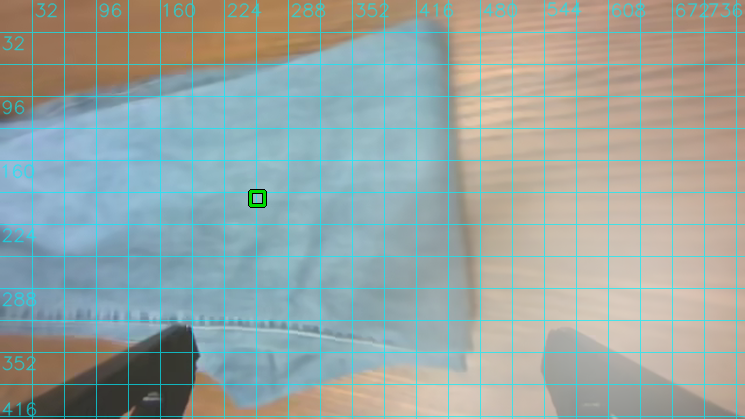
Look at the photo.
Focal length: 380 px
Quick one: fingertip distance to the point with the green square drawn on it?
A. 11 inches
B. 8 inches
B.
